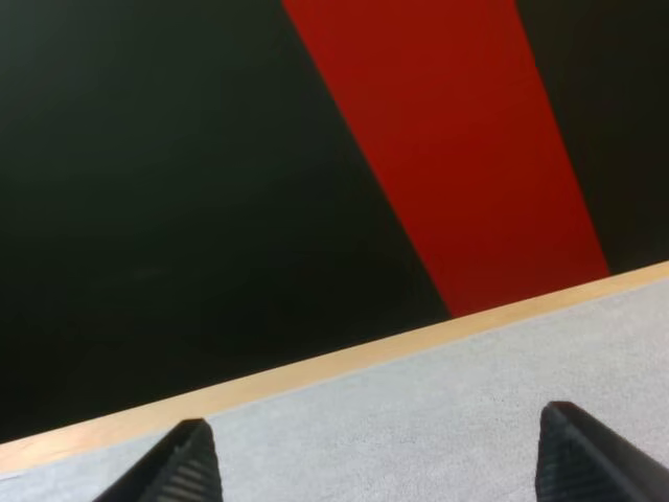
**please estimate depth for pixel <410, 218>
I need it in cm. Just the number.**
100.9

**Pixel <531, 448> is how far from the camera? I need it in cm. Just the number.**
55.4

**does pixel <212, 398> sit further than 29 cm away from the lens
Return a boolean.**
true

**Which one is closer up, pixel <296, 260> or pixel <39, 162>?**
pixel <39, 162>

